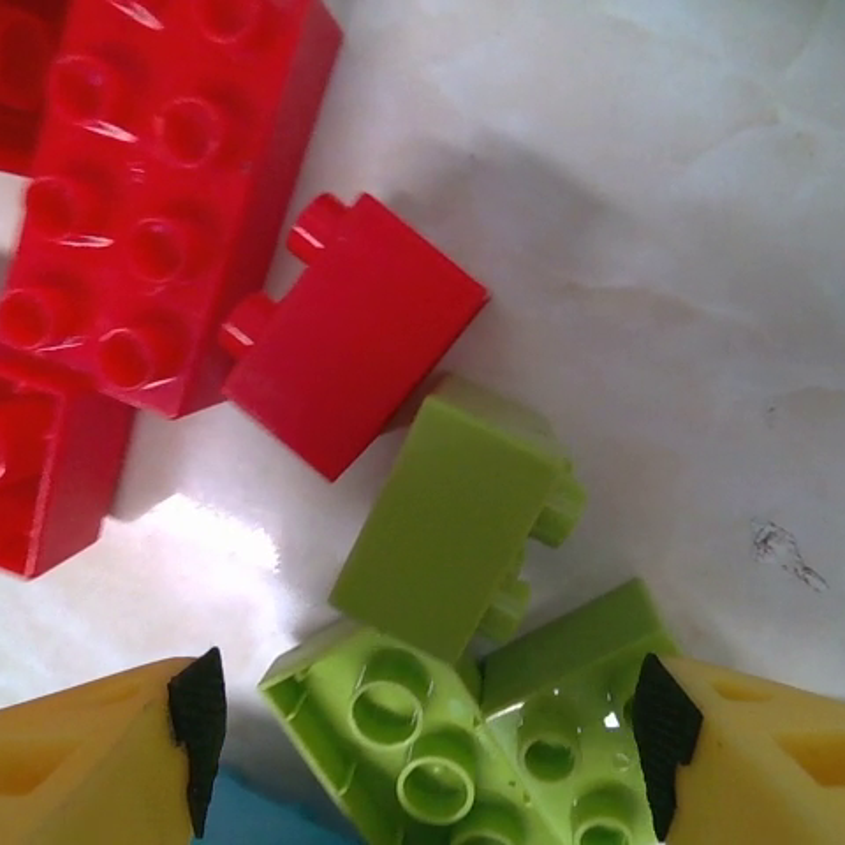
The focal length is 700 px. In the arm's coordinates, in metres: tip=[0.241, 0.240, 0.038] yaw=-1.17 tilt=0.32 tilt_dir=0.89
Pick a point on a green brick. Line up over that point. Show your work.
Green brick: pixel (557, 687)
Spot straight below the gripper: (452, 599)
Offset right in the picture ≈ 0.017 m
Offset up in the picture ≈ -0.005 m
Picture right, in the arm's axes = (cos(yaw), sin(yaw)) = (cos(-1.17), sin(-1.17)) = (0.390, -0.921)
Picture up, in the arm's axes = (-sin(yaw), cos(yaw)) = (0.921, 0.390)
Move = offset right * picture right + offset up * picture up = 0.017 * (0.390, -0.921) + (-0.005) * (0.921, 0.390) = (0.002, -0.018) m
New position = tip + move = (0.241, 0.240) + (0.002, -0.018) = (0.243, 0.222) m
Distance to move = sqrt(0.002^2 + (-0.018)^2) = 0.018 m
Lined up before the move (within 0.02 m)? 0.018 < 0.02, so yes
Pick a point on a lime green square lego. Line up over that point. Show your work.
Lime green square lego: pixel (483, 483)
Spot straight below the gripper: (452, 599)
Offset right in the picture ≈ 0.007 m
Offset up in the picture ≈ 0.030 m
Picture right, in the arm's axes = (cos(yaw), sin(yaw)) = (cos(-1.17), sin(-1.17)) = (0.390, -0.921)
Picture up, in the arm's axes = (-sin(yaw), cos(yaw)) = (0.921, 0.390)
Move = offset right * picture right + offset up * picture up = 0.007 * (0.390, -0.921) + 0.030 * (0.921, 0.390) = (0.030, 0.005) m
New position = tip + move = (0.241, 0.240) + (0.030, 0.005) = (0.271, 0.245) m
Distance to move = sqrt(0.030^2 + 0.005^2) = 0.030 m
Lined up before the move (within 0.02 m)? 0.030 >= 0.02, so no
